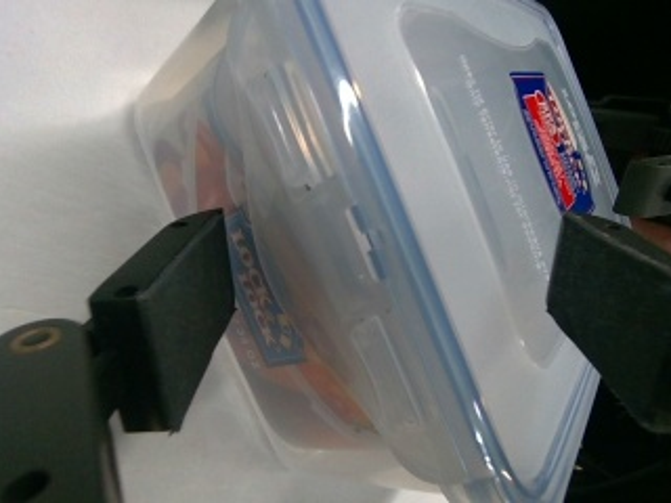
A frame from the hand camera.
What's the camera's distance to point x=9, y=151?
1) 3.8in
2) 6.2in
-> 1)
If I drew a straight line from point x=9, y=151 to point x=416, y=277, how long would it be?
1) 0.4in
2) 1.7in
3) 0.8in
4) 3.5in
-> 4)
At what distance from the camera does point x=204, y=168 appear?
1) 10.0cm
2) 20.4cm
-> 1)
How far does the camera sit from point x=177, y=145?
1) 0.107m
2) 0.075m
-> 1)
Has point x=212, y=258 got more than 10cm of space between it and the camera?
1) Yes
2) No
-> 2)
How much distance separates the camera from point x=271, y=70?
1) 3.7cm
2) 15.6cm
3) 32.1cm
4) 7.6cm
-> 4)
